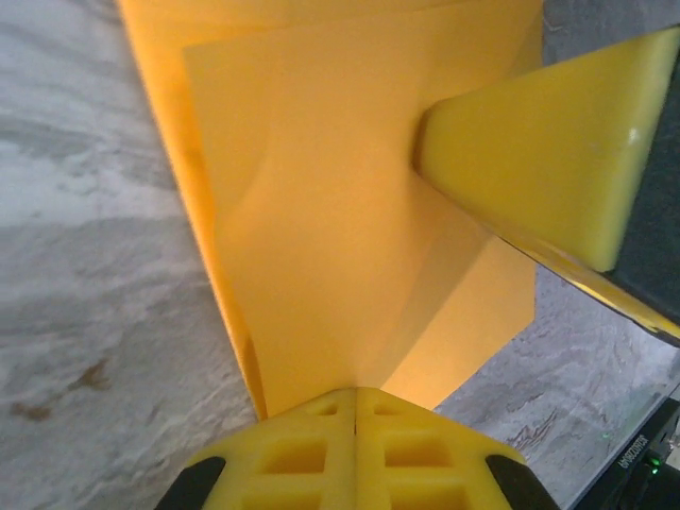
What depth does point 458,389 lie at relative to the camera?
4.86 inches

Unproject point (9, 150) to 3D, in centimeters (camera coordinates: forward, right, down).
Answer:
(4.7, -3.8, -1.2)

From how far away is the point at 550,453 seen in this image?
0.19 metres

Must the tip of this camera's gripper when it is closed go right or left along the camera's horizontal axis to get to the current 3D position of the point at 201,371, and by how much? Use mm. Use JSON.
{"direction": "left", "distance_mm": 25}

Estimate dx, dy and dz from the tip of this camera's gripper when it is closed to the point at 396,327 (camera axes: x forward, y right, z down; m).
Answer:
(0.002, 0.010, -0.019)

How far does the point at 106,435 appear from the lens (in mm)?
61

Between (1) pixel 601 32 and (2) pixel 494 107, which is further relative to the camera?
(1) pixel 601 32

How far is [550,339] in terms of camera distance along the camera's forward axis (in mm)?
158

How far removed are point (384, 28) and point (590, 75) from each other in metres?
0.04

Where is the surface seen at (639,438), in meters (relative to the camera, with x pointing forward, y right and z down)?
(0.304, 0.217, 0.135)

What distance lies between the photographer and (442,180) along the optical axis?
0.08 meters

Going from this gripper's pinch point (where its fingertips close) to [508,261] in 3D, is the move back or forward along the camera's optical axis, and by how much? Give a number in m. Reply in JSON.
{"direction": "forward", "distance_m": 0.027}

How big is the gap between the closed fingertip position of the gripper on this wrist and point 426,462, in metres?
0.03

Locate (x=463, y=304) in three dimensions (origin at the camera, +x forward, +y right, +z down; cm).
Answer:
(11.1, 3.1, 1.3)

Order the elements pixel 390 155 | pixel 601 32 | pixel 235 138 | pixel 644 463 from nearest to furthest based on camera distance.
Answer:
1. pixel 235 138
2. pixel 390 155
3. pixel 601 32
4. pixel 644 463

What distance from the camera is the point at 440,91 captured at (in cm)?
8.6

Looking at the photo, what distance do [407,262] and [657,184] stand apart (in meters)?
0.05

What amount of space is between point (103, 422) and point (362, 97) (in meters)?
0.07

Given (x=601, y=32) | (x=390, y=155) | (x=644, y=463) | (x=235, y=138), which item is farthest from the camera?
(x=644, y=463)

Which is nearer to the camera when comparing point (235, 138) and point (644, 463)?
point (235, 138)

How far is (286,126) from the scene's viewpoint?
6.5 cm

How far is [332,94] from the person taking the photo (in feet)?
0.23

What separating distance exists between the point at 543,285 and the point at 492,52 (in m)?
0.08

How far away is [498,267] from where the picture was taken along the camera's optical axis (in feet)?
0.39

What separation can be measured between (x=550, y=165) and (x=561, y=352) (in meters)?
0.13

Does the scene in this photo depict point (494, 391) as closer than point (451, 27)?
No
